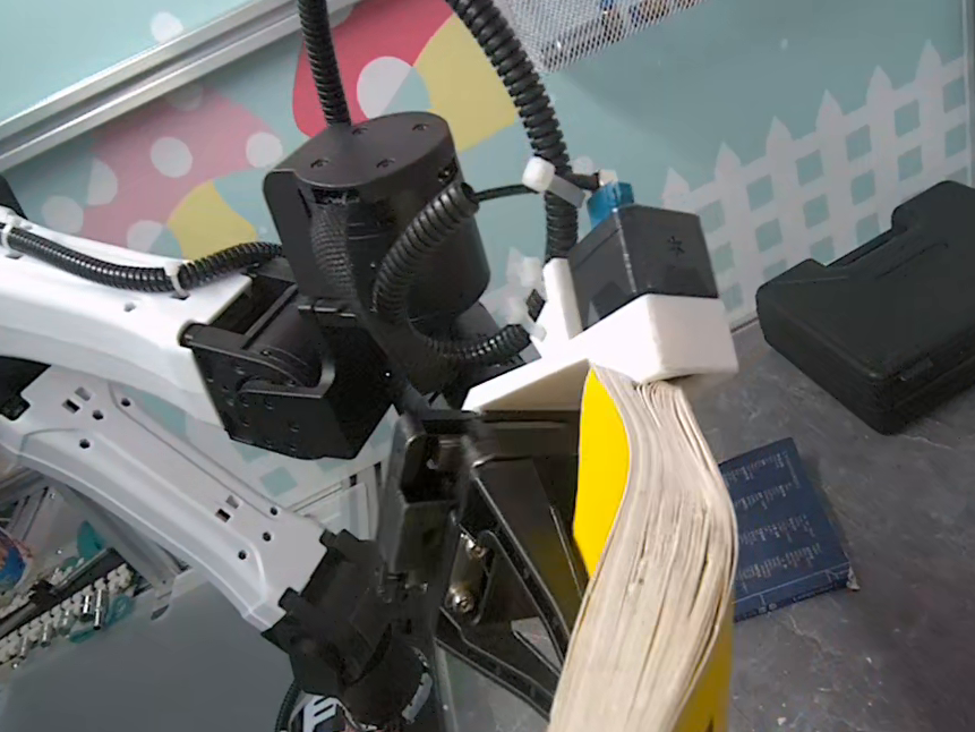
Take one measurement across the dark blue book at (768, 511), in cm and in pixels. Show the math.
Actual size ≈ 12.9 cm
Edges: (751, 451), (795, 602)
Apparent size = sqrt((795 - 751)^2 + (602 - 451)^2) = 157 px
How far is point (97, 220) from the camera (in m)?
0.67
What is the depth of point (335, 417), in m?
0.32
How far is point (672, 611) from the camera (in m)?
0.10
